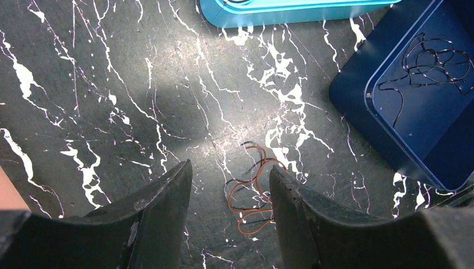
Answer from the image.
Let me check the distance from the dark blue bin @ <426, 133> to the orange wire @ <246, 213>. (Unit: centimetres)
26 cm
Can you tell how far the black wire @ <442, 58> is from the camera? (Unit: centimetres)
30 cm
